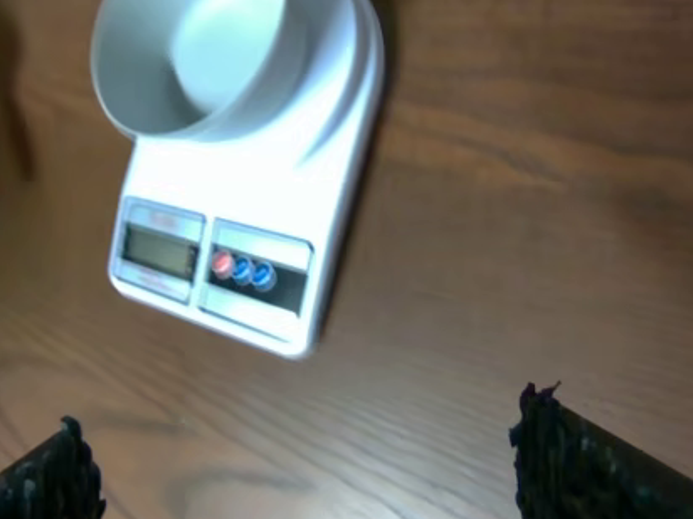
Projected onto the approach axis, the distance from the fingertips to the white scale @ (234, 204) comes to 0.225 metres.
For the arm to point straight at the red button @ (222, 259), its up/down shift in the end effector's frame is 0.056 metres down.
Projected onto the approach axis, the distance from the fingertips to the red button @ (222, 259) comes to 0.215 metres.
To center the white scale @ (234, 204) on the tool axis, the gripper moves 0.031 metres to the left and 0.026 metres down.
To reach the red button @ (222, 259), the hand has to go left.
